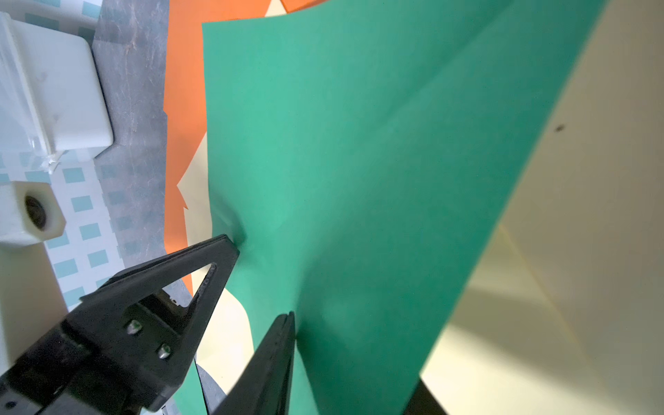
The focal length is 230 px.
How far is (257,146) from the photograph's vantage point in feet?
0.423

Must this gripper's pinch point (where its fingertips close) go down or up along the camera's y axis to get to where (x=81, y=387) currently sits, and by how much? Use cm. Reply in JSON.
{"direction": "down", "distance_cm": 3.2}

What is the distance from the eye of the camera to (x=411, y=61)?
0.246ft

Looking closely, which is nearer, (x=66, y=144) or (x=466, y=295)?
(x=466, y=295)

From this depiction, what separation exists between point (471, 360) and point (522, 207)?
0.191 ft

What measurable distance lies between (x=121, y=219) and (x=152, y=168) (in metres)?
0.258

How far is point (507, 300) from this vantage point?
78mm

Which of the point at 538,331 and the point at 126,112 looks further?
the point at 126,112

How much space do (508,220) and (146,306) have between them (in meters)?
0.187

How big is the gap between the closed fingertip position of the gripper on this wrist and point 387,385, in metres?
0.028

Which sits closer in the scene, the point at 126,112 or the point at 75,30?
the point at 126,112

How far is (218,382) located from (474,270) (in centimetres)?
31.5

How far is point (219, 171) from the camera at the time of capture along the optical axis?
0.168 metres

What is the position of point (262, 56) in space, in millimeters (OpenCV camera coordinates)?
(-32, -67, 115)

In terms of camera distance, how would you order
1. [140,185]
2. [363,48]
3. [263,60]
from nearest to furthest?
[363,48] < [263,60] < [140,185]

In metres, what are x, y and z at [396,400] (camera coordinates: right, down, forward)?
(0.019, 0.051, 0.064)

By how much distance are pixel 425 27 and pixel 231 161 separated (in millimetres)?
125

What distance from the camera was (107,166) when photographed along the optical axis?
0.425m

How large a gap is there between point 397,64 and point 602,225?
7.1 centimetres

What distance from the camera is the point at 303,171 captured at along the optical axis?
0.108 metres

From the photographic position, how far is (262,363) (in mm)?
72

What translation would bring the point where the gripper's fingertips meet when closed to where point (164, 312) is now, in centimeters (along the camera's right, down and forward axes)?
(-10.4, 1.5, 5.3)

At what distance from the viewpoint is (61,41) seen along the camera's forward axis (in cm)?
30.5

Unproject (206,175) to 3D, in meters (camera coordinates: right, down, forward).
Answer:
(-0.096, -0.019, 0.186)

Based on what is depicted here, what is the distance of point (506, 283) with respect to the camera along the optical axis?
0.077 m

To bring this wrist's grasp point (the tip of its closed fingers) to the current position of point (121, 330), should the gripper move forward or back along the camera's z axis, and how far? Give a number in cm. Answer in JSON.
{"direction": "forward", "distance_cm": 2.9}

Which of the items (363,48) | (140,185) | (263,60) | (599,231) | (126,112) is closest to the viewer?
(599,231)
